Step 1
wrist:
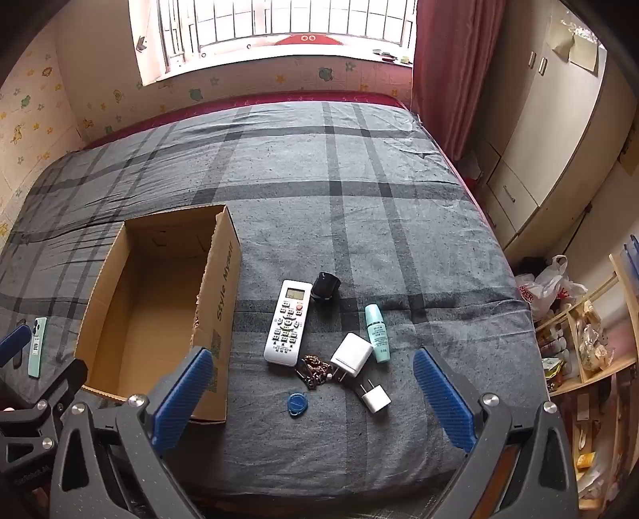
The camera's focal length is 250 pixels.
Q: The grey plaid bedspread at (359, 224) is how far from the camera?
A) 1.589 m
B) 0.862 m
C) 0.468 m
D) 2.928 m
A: C
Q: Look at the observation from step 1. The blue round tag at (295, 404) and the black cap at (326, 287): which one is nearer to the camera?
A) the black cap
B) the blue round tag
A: B
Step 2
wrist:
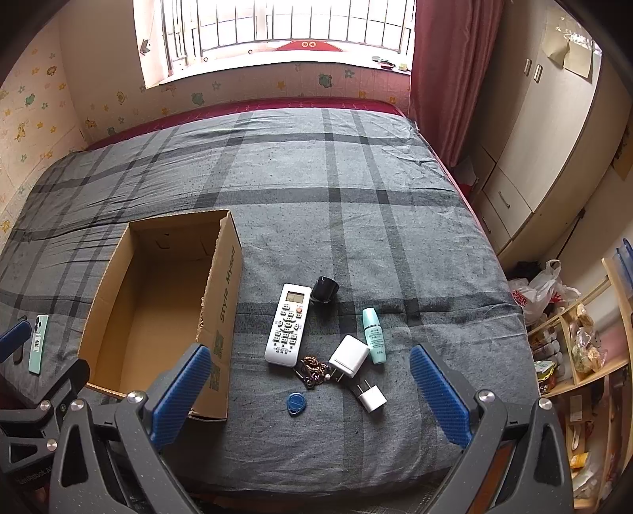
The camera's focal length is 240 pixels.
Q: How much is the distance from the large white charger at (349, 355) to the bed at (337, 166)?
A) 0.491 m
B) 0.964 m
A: A
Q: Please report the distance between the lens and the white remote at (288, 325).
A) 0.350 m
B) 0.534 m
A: A
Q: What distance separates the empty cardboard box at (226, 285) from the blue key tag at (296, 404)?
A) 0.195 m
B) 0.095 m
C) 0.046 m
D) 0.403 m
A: A
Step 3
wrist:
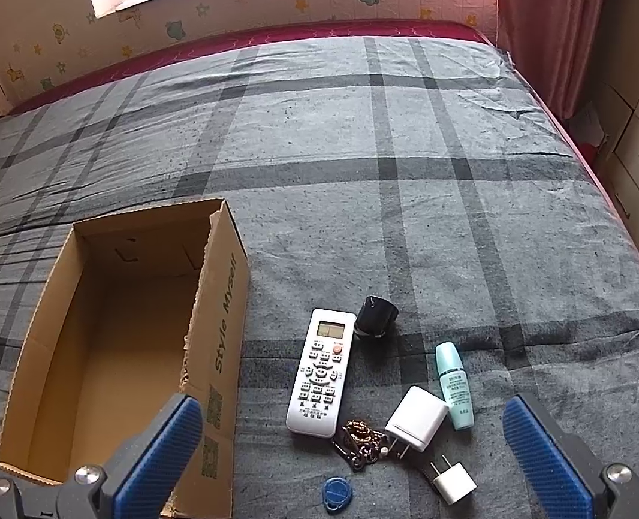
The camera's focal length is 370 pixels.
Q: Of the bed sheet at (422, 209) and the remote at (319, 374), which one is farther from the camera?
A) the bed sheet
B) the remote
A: A
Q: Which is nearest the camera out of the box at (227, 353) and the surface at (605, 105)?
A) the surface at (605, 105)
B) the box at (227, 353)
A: B
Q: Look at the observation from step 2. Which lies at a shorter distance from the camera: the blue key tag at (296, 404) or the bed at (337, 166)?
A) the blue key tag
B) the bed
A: A
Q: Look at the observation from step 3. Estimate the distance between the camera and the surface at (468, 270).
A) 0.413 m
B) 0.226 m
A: A
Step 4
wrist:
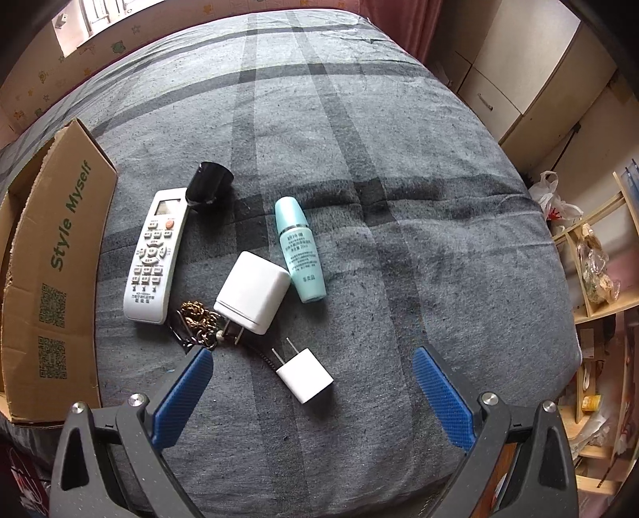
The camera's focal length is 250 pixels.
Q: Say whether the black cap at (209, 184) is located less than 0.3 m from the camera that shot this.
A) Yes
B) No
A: A
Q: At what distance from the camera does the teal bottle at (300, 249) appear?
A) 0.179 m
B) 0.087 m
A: A
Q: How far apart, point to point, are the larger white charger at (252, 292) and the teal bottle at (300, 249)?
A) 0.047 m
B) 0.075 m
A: A
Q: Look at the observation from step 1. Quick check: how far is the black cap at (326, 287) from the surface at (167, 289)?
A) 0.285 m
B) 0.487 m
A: A
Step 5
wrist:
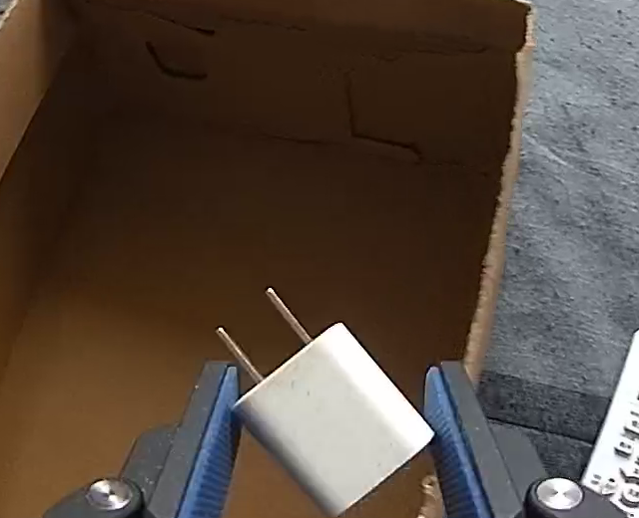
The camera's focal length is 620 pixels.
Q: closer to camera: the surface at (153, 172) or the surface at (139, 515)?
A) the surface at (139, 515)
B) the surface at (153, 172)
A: A
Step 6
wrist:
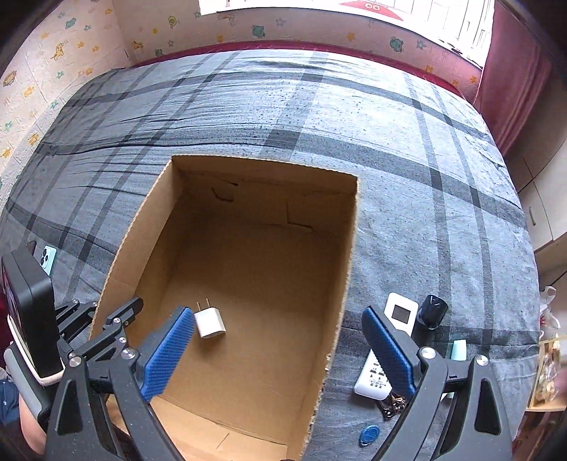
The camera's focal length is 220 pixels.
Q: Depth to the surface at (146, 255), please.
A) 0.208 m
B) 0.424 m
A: A
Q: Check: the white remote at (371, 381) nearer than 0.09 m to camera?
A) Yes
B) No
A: B
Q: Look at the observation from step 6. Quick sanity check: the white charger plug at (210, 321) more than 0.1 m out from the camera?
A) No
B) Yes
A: B
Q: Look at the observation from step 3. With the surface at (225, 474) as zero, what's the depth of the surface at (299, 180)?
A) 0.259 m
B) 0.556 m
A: A
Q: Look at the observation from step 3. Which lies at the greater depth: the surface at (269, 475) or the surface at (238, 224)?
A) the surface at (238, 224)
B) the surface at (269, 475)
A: A
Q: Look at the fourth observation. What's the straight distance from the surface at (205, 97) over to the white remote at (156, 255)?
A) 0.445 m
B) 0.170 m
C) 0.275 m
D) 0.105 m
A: C
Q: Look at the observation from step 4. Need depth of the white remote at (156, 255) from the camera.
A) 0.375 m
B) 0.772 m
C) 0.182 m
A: C
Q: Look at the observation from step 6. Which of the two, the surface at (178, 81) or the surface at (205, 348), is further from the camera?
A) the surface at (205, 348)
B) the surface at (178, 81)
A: B
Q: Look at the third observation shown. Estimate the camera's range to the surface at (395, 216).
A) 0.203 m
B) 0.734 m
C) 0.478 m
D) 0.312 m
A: C
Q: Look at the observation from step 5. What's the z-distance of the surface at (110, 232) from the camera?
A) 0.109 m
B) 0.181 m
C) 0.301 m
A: C
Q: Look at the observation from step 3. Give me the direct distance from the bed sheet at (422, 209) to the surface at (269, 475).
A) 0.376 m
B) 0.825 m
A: A
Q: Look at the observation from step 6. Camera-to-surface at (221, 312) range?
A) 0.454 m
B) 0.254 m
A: B
